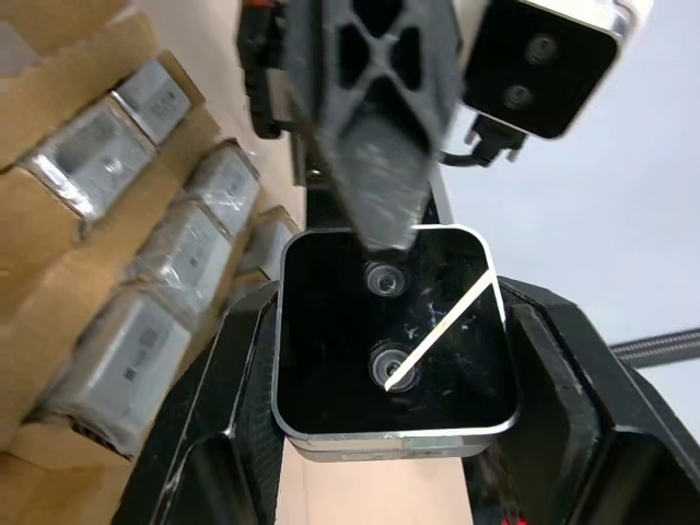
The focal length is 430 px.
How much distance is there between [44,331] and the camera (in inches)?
4.81

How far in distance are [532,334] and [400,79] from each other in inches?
1.80

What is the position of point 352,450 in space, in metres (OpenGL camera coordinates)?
(0.001, -0.034, -0.077)

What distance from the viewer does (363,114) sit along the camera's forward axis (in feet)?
0.21

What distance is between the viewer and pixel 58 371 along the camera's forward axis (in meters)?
0.12

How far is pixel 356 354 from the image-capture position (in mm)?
78

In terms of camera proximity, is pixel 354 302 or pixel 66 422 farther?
pixel 66 422

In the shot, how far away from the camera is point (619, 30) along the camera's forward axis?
10.9 cm

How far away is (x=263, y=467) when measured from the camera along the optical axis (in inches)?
2.65

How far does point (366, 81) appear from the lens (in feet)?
0.20

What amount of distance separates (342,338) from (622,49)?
0.10m

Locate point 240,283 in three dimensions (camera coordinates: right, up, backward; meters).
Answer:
(-0.052, -0.011, -0.215)

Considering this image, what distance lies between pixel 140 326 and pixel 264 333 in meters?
0.09

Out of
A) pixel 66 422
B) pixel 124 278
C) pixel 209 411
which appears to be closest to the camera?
pixel 209 411

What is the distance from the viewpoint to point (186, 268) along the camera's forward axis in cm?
17.2

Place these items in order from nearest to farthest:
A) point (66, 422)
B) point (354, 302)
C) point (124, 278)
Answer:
1. point (354, 302)
2. point (66, 422)
3. point (124, 278)

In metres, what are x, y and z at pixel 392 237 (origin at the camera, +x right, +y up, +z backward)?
(0.007, 0.004, -0.069)

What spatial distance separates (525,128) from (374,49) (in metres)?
0.09

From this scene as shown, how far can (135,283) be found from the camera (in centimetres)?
15.3

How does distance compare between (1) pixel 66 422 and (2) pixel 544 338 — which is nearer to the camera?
(2) pixel 544 338

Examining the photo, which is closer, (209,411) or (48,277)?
(209,411)

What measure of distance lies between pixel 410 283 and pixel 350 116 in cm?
3.7

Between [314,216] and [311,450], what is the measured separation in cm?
8.2
